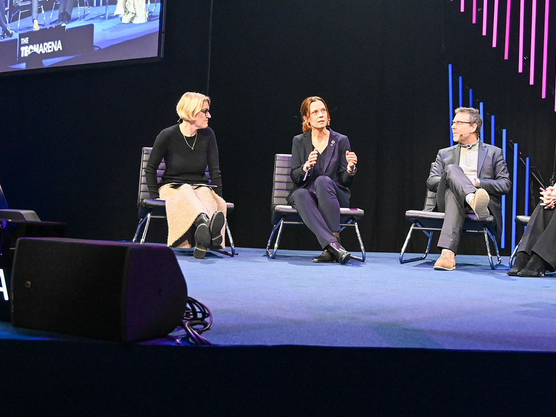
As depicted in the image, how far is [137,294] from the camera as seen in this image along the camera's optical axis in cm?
163

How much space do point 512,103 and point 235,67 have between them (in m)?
2.39

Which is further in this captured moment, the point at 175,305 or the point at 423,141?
the point at 423,141

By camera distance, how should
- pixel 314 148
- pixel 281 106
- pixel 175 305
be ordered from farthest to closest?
pixel 281 106 → pixel 314 148 → pixel 175 305

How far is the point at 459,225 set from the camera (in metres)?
4.68

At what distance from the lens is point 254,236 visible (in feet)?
20.7

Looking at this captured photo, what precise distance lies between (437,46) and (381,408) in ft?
15.4

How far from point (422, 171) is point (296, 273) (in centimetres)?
238

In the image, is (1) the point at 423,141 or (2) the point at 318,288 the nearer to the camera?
(2) the point at 318,288

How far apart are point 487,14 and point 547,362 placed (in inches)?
186

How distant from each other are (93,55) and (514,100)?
3.76 meters

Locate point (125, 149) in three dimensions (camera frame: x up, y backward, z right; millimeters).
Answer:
(550, -6724, -1396)

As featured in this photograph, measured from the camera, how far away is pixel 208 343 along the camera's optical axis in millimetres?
1639

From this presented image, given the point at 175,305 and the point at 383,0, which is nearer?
the point at 175,305

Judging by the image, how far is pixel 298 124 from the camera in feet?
20.0

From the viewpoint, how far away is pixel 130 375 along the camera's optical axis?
1618mm

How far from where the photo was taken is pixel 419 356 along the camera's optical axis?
1.59 m

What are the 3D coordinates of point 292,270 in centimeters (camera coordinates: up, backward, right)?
(-35, -409, 9)

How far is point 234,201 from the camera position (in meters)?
6.31

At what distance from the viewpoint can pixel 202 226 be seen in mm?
4824

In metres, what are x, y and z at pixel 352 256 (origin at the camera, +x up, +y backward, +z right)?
(-0.35, -5.19, 0.55)

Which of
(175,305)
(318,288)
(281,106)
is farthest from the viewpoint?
(281,106)

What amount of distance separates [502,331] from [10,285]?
132cm
